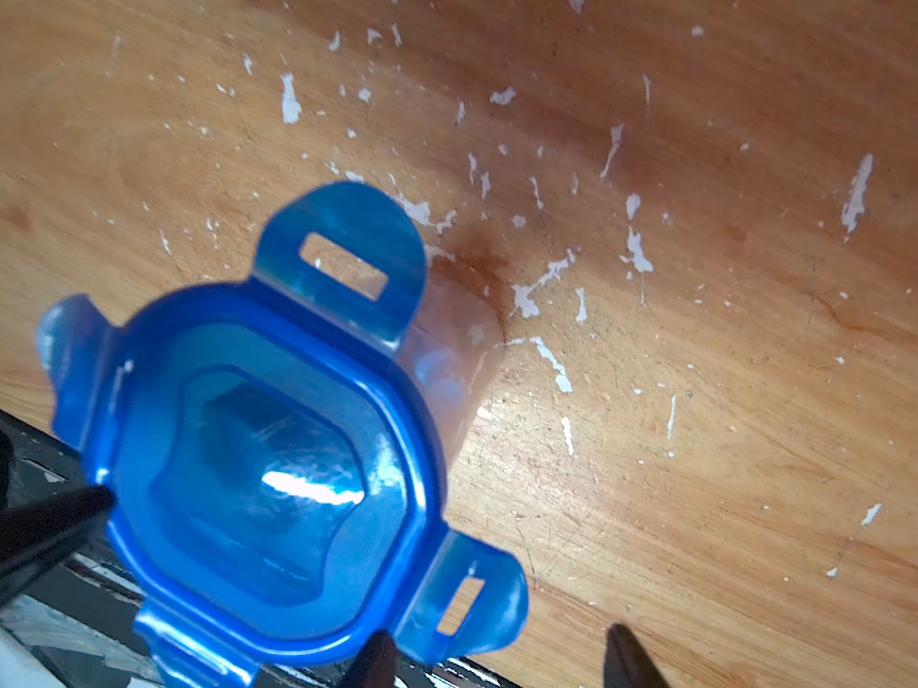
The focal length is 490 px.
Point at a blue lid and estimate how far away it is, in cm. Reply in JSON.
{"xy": [244, 411], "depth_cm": 10.0}
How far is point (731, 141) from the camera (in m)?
0.205
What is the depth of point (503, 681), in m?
0.294
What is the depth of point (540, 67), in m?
0.210
